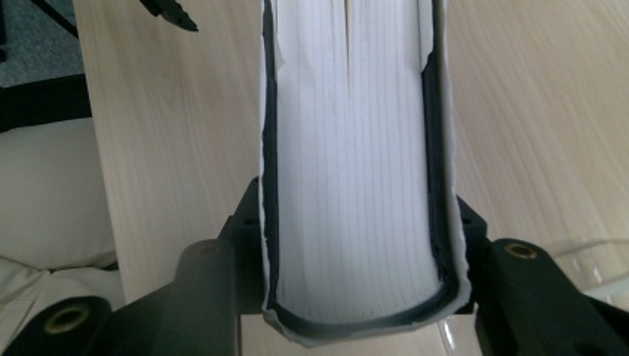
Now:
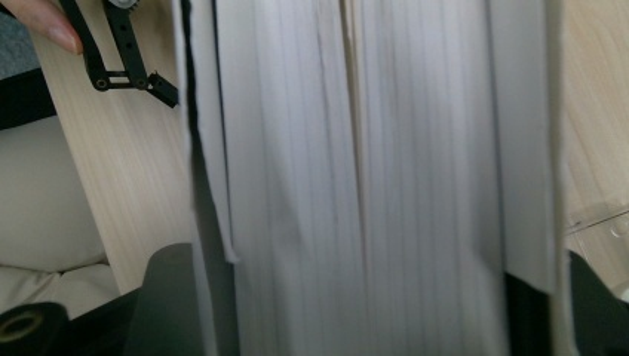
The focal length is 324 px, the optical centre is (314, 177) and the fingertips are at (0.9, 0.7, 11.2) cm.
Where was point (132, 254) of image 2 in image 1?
[142, 251]
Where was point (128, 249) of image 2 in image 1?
[138, 246]
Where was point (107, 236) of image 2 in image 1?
[119, 229]
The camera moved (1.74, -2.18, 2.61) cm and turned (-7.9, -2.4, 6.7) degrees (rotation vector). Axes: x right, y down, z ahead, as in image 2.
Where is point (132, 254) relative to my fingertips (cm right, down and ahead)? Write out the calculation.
Match in image 1: (142, 251)
Lens distortion: small
Corrected for the turn = (142, 251) rotated by (7.9, 2.4, -6.7) degrees = (170, 222)
Disparity in x = 170 - 132 = 38 px
Pixels from centre = 170 - 314 = -144 px
Depth = (focal length * move right - pixels from centre * move ahead) / disparity = (324 * 1.74 - (-144) * 2.61) / 38 = (563.76 - (-375.84)) / 38 = 939.6 / 38 = 24.7 cm
Right of the camera = (x - centre x) * depth / focal length = (132 - 314) * 24.7 / 324 = -13.9 cm
Down from the camera = (y - centre y) * depth / focal length = (254 - 177) * 24.7 / 324 = 5.9 cm
From the fingertips = (right, down, depth) - fingertips = (-13.9, 5.9, 24.7) - (0.9, 0.7, 11.2) = (-14.8, 5.2, 13.5) cm
Would the fingertips close on that exact spot? no
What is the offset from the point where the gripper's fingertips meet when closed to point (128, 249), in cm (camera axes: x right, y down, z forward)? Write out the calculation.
Match in image 1: (138, 246)
Lens distortion: small
Corrected for the turn = (138, 246) rotated by (7.9, 2.4, -6.7) degrees = (165, 218)
Disparity in x = 165 - 128 = 37 px
Pixels from centre = 165 - 314 = -149 px
Depth = (focal length * move right - pixels from centre * move ahead) / disparity = (324 * 1.74 - (-149) * 2.61) / 37 = (563.76 - (-388.89)) / 37 = 952.65 / 37 = 25.7 cm
Right of the camera = (x - centre x) * depth / focal length = (128 - 314) * 25.7 / 324 = -14.8 cm
Down from the camera = (y - centre y) * depth / focal length = (249 - 177) * 25.7 / 324 = 5.7 cm
From the fingertips = (right, down, depth) - fingertips = (-14.8, 5.7, 25.7) - (0.9, 0.7, 11.2) = (-15.7, 5.0, 14.5) cm
Would the fingertips close on that exact spot? no
